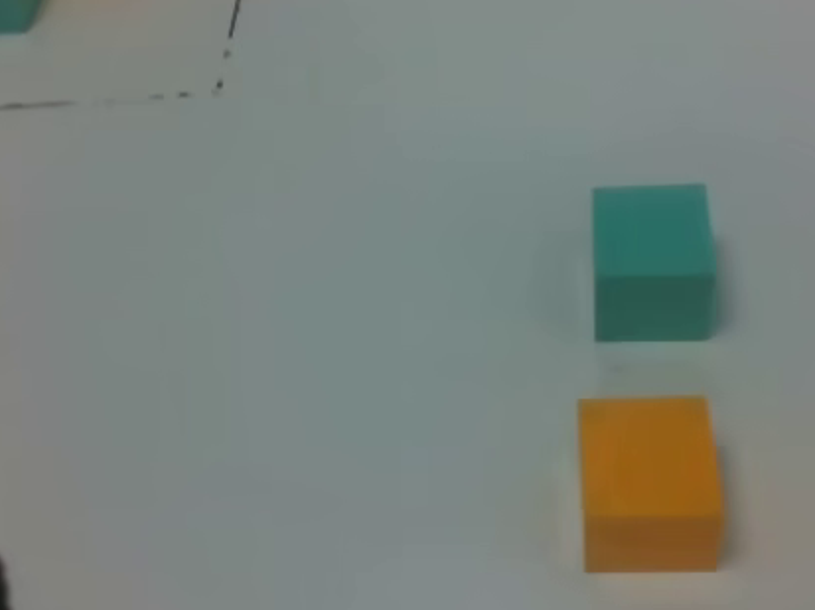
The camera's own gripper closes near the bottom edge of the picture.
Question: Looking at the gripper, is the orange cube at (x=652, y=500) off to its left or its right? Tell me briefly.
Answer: right

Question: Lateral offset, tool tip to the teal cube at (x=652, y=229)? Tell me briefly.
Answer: About 3.5 inches right.

